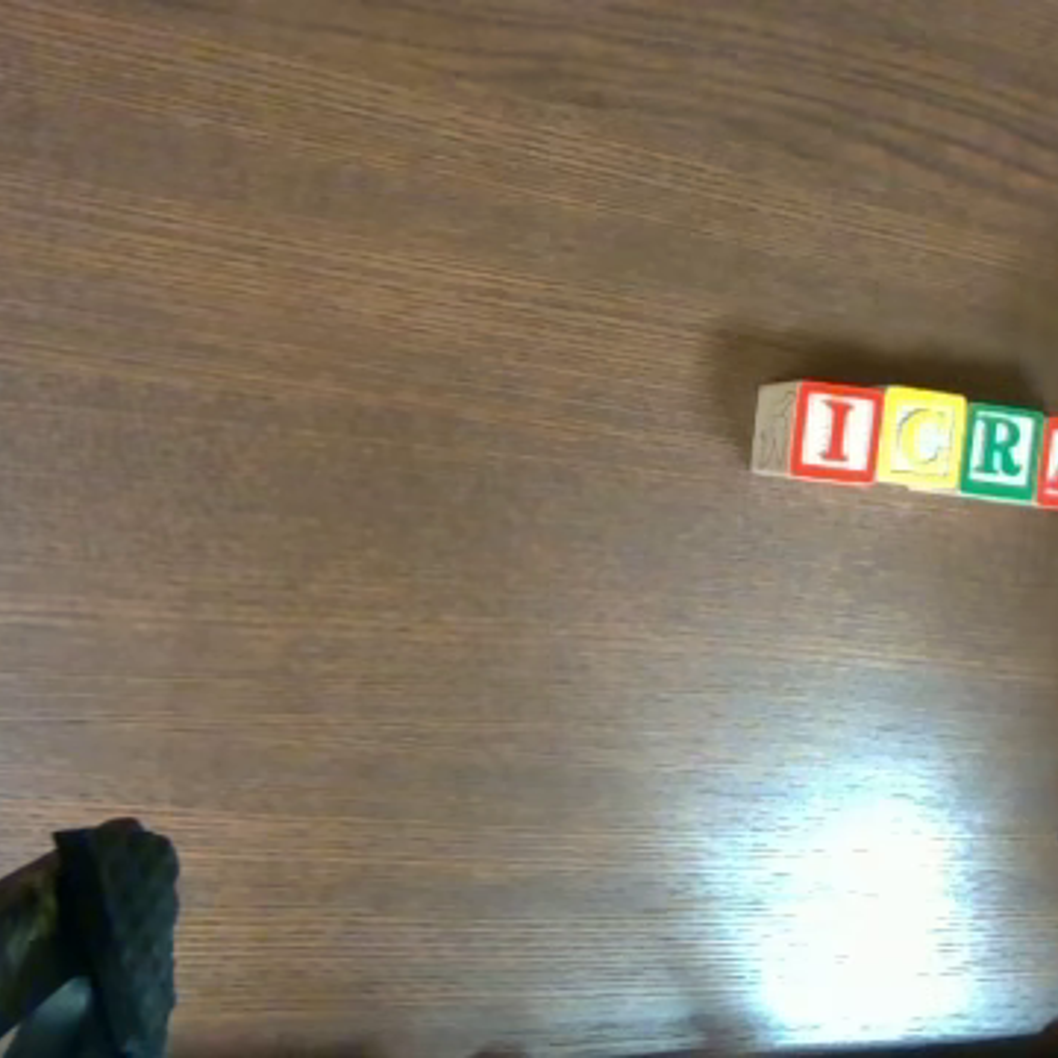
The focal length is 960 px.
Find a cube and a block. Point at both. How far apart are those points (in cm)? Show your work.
Cube: at (815, 415), depth ~ 29.3 cm
Block: at (921, 424), depth ~ 30.2 cm
Gap in the image plane ~ 3.5 cm
Depth gap = 30.2 - 29.3 = 0.9 cm
Straight-line distance = sqrt(gap in the image plane**2 + depth gap**2) = sqrt(3.5**2 + 0.9**2) = 3.6 cm
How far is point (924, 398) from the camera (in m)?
0.302
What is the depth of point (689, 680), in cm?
32.1
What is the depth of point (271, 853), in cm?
28.6
